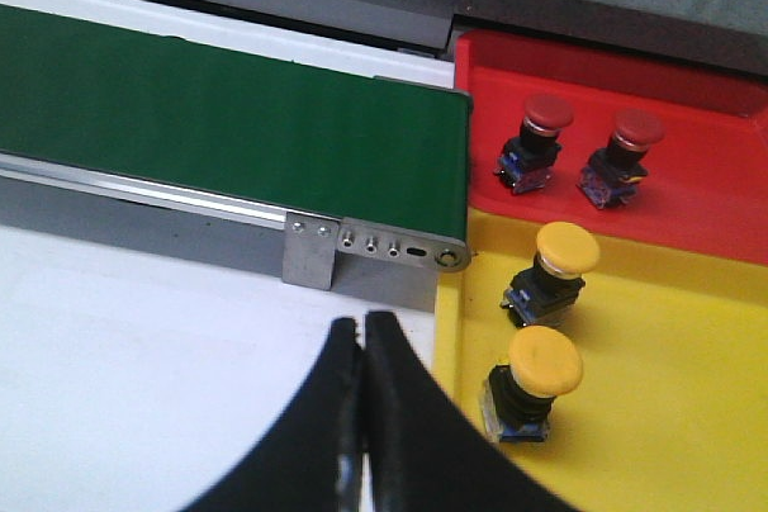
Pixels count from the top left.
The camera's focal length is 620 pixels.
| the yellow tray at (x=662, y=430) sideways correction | right: 17.7 cm |
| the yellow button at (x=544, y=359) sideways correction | right: 9.0 cm |
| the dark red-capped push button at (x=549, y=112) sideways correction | right: 13.5 cm |
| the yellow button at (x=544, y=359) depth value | 31.7 cm |
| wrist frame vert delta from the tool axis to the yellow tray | down: 19.4 cm |
